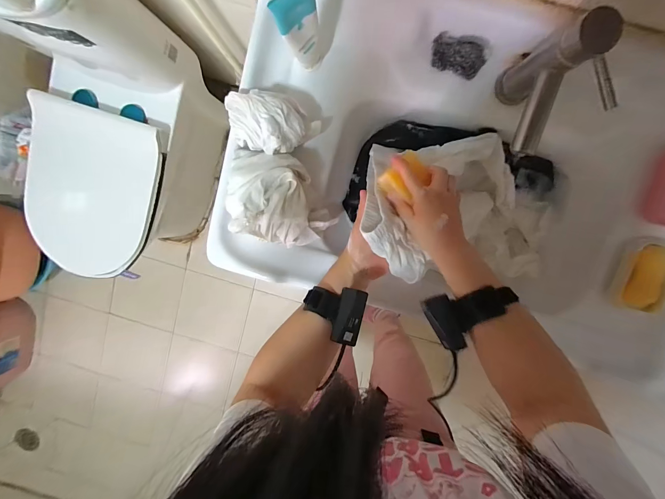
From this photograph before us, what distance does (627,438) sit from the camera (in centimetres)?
49.9

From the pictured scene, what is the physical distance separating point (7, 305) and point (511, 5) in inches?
68.01

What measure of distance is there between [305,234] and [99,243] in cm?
90.2

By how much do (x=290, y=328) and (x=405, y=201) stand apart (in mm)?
237

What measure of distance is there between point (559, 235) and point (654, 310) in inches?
7.18

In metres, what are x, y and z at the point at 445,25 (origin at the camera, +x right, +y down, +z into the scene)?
(0.166, -0.327, 0.450)

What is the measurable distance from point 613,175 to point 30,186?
131.9 centimetres

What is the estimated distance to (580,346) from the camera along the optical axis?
54.6 centimetres

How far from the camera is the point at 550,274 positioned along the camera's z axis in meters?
0.566

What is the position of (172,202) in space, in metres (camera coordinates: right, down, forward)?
(-0.614, -0.179, 1.181)

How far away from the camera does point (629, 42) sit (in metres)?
0.424

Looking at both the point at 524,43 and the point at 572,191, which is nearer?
the point at 524,43

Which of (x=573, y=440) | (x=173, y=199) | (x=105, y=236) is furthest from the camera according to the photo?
(x=173, y=199)

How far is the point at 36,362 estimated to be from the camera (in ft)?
4.406

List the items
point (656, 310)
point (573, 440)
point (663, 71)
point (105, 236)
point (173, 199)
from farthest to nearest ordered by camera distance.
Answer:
point (173, 199) > point (105, 236) > point (656, 310) > point (663, 71) > point (573, 440)

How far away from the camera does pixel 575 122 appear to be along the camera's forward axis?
0.518m

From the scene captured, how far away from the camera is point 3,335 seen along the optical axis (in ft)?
3.910

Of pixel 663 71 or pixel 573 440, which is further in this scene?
pixel 663 71

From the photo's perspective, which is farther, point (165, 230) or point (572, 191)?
point (165, 230)

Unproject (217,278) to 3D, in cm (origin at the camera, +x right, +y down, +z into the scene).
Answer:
(-52.4, 12.9, 139.8)

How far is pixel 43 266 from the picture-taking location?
1.138 metres

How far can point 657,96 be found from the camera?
1.447ft

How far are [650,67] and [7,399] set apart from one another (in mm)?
2301
